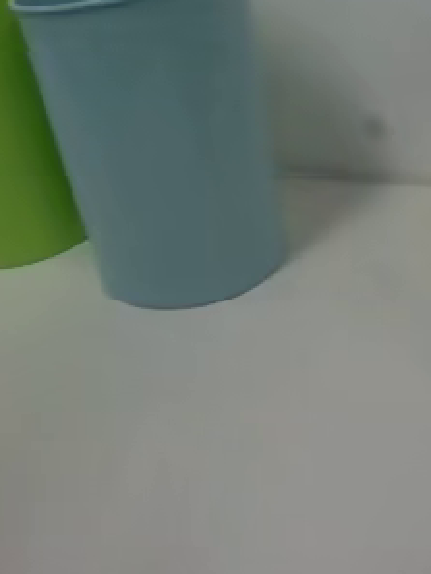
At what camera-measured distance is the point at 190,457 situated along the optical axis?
0.419m

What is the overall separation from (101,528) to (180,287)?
186 millimetres

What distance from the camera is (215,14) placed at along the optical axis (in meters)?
0.448

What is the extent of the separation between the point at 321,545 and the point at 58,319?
26.7 centimetres

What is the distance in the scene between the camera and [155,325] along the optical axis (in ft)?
1.730

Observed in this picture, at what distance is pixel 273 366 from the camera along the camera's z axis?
47.1 centimetres

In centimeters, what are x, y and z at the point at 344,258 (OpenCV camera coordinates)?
(9.3, -2.2, 55.8)

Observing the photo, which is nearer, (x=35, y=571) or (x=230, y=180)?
(x=35, y=571)

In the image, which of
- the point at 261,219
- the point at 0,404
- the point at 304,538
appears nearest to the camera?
the point at 304,538

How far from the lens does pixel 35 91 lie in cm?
57.4

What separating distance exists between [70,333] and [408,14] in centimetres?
34.0

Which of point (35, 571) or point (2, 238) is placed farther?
point (2, 238)

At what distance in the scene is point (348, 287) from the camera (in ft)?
1.726

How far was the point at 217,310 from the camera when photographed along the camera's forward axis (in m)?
0.530

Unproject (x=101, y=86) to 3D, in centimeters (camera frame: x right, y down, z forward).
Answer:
(-6.9, -12.2, 45.1)

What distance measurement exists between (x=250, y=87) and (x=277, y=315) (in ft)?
0.499

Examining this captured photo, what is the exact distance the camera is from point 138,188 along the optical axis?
489 mm

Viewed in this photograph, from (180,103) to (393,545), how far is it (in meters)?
0.269

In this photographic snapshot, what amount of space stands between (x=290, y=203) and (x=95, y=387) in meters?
0.251

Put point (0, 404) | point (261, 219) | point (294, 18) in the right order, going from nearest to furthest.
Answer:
1. point (0, 404)
2. point (261, 219)
3. point (294, 18)

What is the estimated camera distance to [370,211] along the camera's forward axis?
1.991 feet

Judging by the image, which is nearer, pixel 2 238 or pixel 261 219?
pixel 261 219

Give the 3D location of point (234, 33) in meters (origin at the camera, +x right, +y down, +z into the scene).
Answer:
(0.012, -0.160, 0.466)
